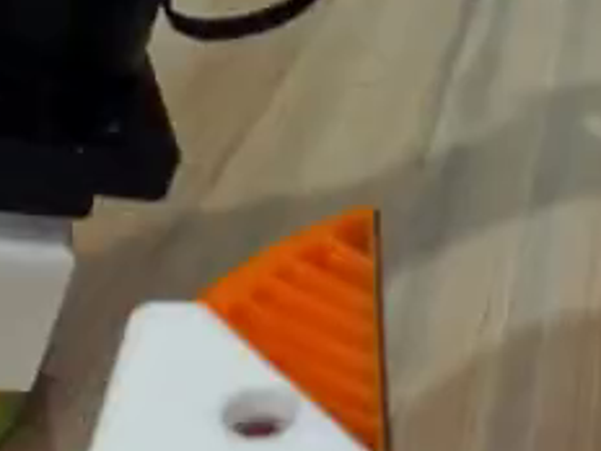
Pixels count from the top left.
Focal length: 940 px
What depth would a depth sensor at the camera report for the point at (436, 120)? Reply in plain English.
Somewhere near 19.7 inches.
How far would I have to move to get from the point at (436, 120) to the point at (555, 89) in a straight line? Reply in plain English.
Somewhere around 3.2 inches.
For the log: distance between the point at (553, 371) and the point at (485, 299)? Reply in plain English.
About 1.8 inches.
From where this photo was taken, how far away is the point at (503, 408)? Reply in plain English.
Depth: 13.9 inches.
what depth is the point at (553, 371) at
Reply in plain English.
Around 14.5 inches.
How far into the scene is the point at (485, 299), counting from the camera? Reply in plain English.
Looks like 15.6 inches.
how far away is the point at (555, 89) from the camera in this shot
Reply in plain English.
Somewhere near 20.8 inches.
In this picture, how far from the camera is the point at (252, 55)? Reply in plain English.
Depth: 21.4 inches.
